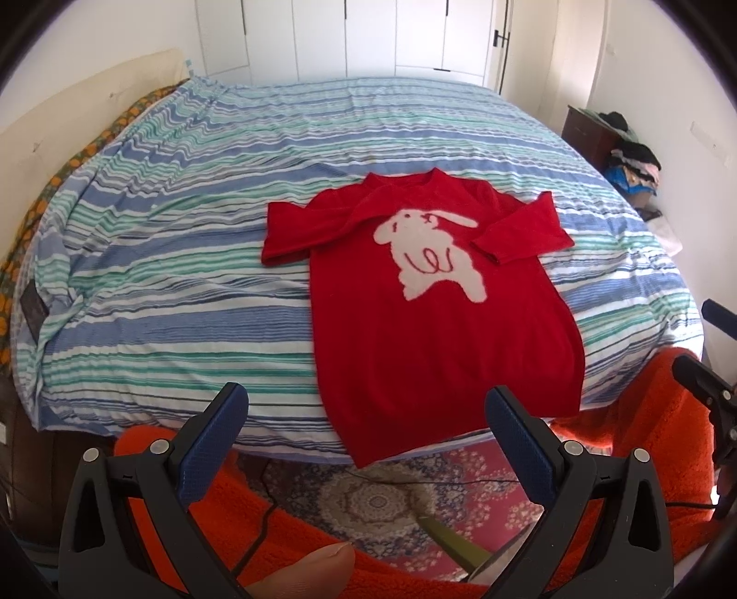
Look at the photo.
does the camera sit more than 100 cm from the spot at (378, 258)
No.
Is the spot at (315, 425) located more distant from the camera compared to the spot at (350, 523)?
No.
Is the spot at (312, 94) nearer the camera than the spot at (426, 537) is?
No.
Pick the farther one: the spot at (307, 75) or the spot at (490, 121).
The spot at (307, 75).
distance from the spot at (490, 121) to the spot at (312, 94)?
81.3 cm.
